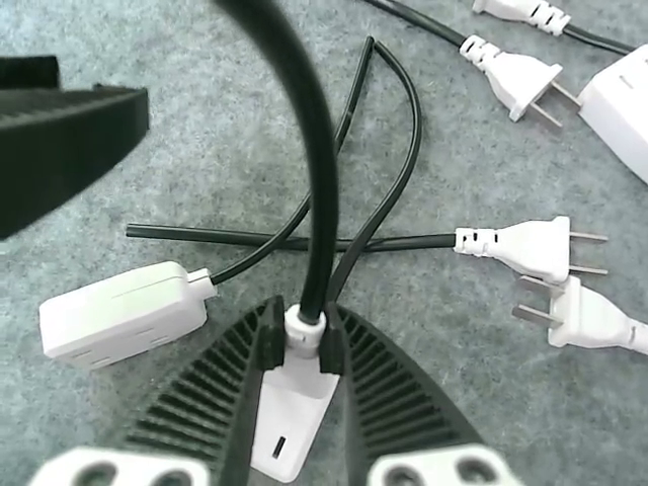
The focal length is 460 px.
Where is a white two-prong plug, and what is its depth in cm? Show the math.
Position in the image: (583, 319)
Edge pixels: (579, 345), (583, 287)
Size in the image = sqrt((583 - 579)^2 + (345 - 287)^2) = 58 px
True size ≈ 2.0 cm
Distance = focal length * true size / size in the image = 460 * 2.0 / 58 = 15.9 cm
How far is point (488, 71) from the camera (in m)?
0.19
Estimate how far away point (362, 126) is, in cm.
19.5
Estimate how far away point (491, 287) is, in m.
0.17
